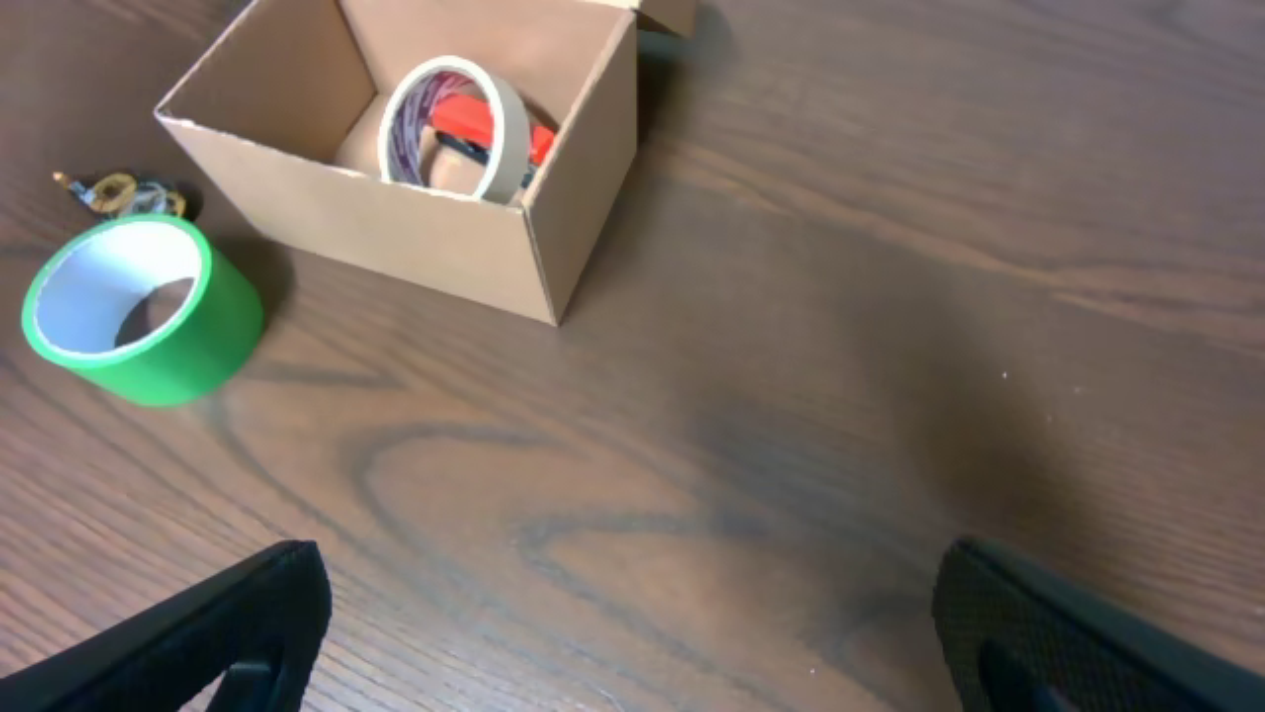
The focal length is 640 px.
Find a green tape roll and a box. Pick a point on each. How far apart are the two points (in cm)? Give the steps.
Green tape roll: pixel (147, 250), depth ~ 34.5 cm
Box: pixel (269, 111), depth ~ 35.3 cm
Offset across the image ~ 10.0 cm
Depth offset = 35.3 - 34.5 = 0.8 cm
Straight-line distance = sqrt(offset across the image**2 + depth offset**2) = sqrt(10.0**2 + 0.8**2) = 10.0 cm
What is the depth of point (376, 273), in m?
0.37
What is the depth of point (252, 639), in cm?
7.9
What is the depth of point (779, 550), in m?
0.29
